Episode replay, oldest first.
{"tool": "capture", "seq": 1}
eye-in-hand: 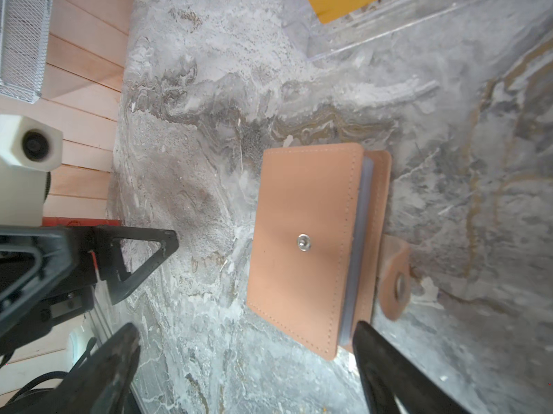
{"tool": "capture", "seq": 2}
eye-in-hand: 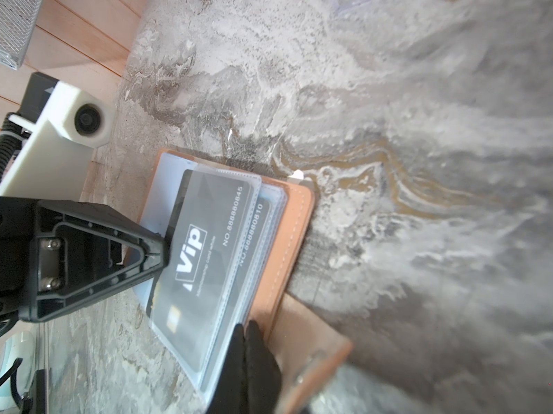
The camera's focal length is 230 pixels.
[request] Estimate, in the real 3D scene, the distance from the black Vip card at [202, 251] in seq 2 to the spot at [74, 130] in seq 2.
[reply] 11.7 cm
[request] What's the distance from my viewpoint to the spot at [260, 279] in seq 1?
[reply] 15.7 cm
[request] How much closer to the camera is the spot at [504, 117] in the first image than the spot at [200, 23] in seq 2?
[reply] 10.8 cm
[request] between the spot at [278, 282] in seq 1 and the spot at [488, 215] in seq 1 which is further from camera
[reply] the spot at [278, 282] in seq 1
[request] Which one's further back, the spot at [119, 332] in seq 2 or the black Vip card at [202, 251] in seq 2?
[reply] the spot at [119, 332] in seq 2
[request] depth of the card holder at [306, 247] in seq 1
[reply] 13.6 cm
